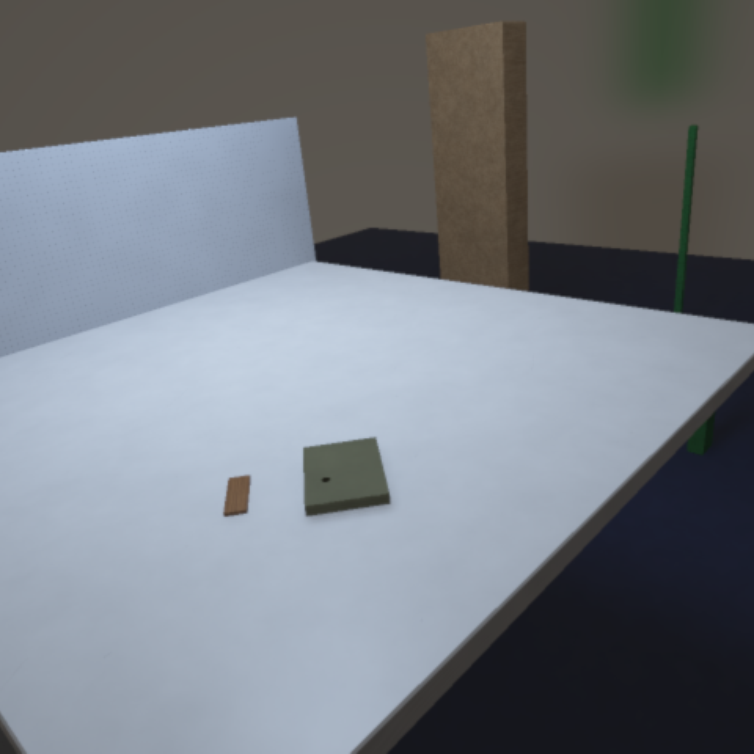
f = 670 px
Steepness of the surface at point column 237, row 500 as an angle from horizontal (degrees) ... 0
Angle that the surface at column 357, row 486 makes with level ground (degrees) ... 0
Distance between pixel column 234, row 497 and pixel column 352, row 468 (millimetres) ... 129
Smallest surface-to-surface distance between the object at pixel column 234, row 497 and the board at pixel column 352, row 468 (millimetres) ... 60
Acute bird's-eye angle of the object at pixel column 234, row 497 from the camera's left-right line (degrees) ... 83
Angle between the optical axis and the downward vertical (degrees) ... 67
